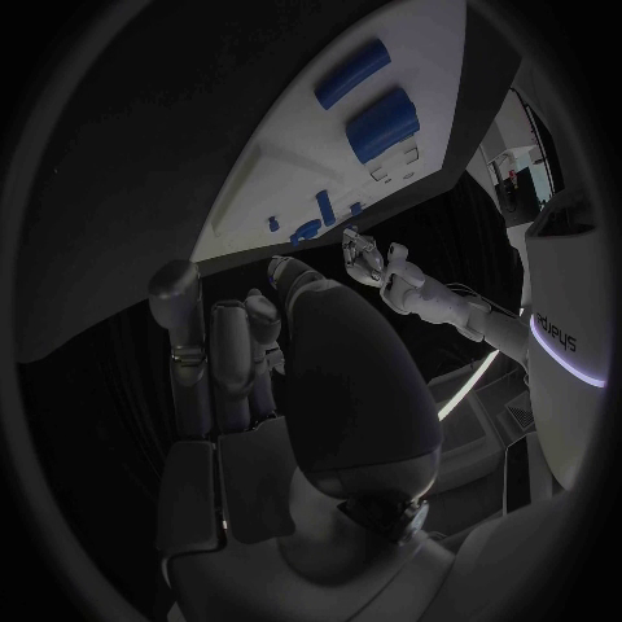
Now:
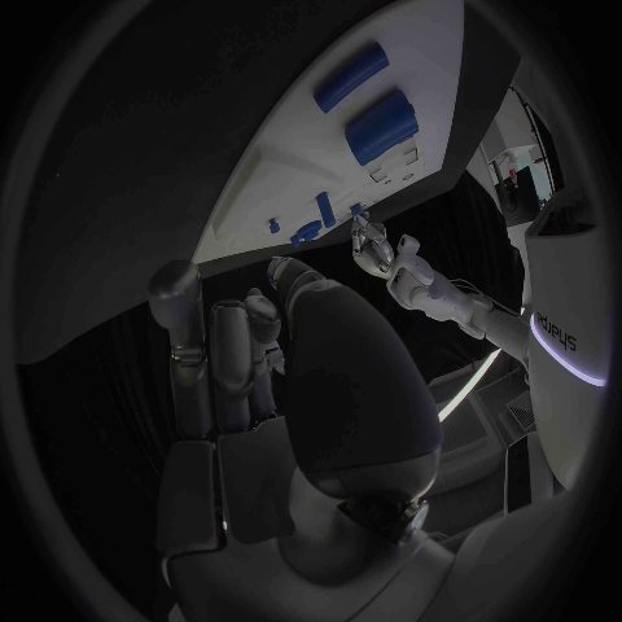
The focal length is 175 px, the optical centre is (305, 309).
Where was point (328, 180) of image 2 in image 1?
[328, 178]
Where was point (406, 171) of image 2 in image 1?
[406, 170]
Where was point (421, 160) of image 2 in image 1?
[422, 159]
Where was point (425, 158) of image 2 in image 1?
[426, 157]
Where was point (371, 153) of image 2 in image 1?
[371, 151]
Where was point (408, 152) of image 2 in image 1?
[409, 150]
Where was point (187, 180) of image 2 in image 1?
[185, 177]
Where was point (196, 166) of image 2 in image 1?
[195, 163]
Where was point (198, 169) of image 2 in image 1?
[197, 165]
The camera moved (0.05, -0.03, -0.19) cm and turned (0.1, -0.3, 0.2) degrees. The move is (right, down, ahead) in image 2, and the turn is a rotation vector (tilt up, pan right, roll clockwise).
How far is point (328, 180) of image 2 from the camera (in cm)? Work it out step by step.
Match in image 1: (328, 178)
Lens distortion: too large to triangulate
Depth: about 18.6 cm
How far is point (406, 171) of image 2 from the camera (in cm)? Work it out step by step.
Match in image 1: (406, 170)
Lens distortion: too large to triangulate
Depth: about 24.5 cm
